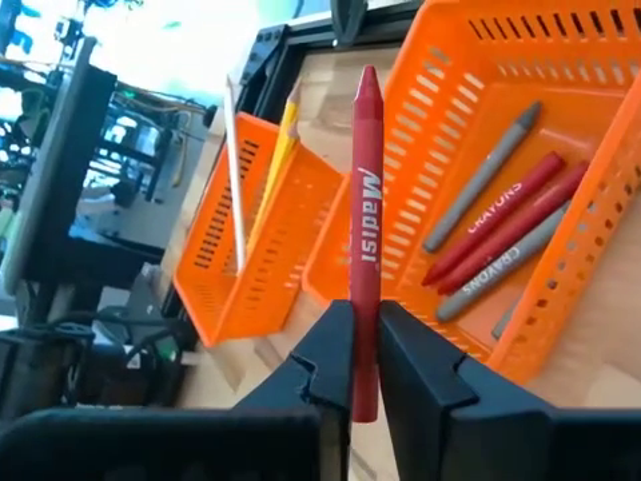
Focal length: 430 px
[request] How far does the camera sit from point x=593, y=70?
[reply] Approx. 17.5 centimeters
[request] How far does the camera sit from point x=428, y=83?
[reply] Approx. 21.4 centimeters
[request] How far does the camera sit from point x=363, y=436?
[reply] Approx. 23.9 centimeters
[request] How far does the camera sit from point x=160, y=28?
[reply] Approx. 327.5 centimeters
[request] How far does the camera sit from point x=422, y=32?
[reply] Approx. 20.3 centimeters
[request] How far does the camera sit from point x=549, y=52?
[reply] Approx. 18.3 centimeters
